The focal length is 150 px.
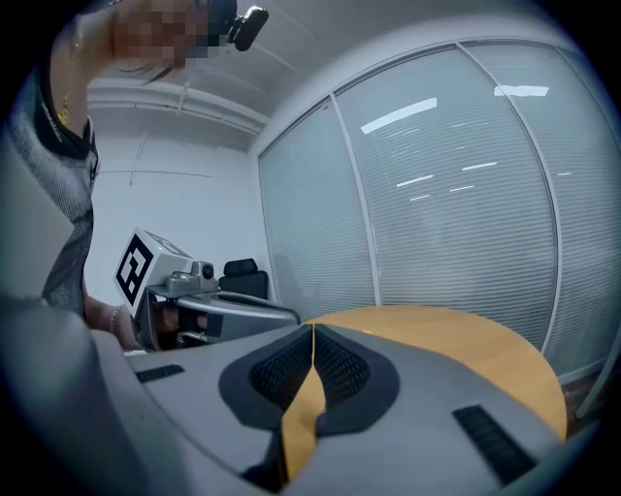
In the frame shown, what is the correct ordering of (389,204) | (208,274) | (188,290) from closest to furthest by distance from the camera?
(188,290), (208,274), (389,204)

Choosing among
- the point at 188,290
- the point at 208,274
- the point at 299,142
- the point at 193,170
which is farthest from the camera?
the point at 193,170

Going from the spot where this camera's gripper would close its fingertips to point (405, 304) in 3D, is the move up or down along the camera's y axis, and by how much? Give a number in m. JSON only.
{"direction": "down", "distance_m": 0.254}

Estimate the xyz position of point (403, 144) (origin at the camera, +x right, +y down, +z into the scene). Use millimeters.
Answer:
(520, -609, 648)

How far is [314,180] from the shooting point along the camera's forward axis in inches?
42.42

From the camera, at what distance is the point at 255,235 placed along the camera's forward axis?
166.2cm

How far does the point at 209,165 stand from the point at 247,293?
153.5 cm

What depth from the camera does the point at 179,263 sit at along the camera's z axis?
0.398 feet

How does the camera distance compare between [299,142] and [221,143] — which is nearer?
[299,142]

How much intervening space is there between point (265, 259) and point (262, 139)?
1.47 metres

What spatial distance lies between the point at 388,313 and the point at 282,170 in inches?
56.81

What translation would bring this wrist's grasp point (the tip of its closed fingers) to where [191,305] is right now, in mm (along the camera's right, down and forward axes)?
(-92, -9, -9)

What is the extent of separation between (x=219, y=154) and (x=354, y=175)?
170.6 centimetres

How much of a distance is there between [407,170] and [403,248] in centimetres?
43.3

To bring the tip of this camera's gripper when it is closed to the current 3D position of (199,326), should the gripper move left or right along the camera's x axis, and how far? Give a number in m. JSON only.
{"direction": "left", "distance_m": 0.092}

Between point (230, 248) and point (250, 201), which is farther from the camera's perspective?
point (250, 201)

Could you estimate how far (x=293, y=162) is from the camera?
120.4 cm

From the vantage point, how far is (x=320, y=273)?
1.13 meters

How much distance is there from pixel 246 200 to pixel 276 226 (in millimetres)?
622

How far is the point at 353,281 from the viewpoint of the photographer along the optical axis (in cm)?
95.3

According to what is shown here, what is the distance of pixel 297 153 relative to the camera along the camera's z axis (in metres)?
1.17

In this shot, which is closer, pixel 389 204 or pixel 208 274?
pixel 208 274

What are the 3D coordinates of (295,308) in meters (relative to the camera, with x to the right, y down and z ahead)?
(-0.156, 0.553, 1.371)

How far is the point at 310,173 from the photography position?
109.6 cm

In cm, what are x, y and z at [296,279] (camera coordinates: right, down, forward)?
(-13.8, 25.3, 131.9)

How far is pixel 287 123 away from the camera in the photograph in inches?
45.68

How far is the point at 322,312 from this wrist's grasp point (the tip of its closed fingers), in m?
1.14
